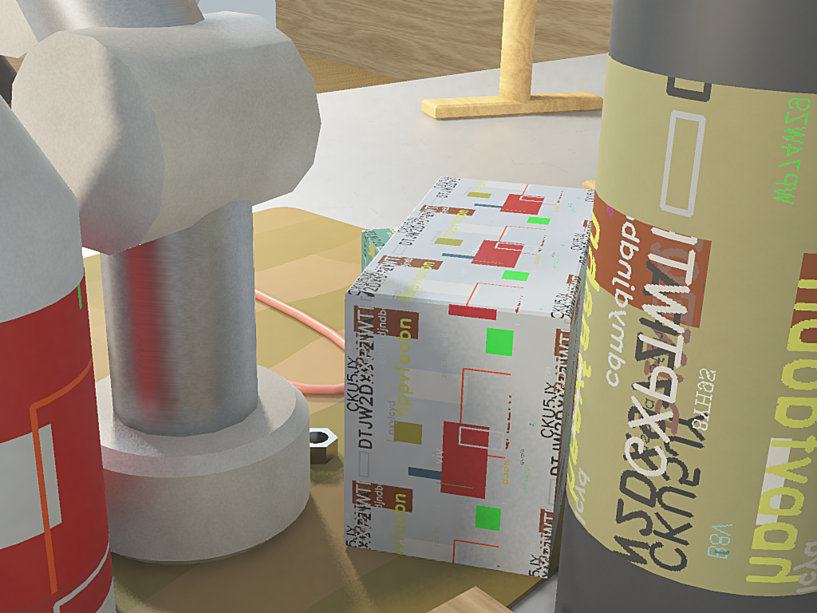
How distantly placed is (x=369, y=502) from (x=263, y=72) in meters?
0.123

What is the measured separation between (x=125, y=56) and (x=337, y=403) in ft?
0.588

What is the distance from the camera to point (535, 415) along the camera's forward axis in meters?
0.280

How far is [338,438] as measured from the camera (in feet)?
1.216

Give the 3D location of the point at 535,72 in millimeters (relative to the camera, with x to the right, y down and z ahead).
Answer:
(134, -246, 1110)

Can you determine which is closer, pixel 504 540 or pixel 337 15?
pixel 504 540

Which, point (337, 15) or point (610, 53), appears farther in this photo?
point (337, 15)

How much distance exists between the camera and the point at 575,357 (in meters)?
0.317

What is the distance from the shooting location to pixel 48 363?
225mm

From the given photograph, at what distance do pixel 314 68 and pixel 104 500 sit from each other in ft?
15.236

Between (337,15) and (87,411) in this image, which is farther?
(337,15)

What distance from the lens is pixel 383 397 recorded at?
28.9 cm

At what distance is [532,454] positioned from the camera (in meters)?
0.285

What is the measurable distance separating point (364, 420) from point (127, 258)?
3.05 inches

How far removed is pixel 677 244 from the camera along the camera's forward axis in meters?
0.213

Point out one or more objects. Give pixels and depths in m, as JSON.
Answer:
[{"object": "box", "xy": [467, 376], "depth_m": 0.281}]

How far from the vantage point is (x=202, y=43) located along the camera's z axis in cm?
26.9

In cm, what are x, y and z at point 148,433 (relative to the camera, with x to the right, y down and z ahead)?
(-7.3, 3.6, 29.8)
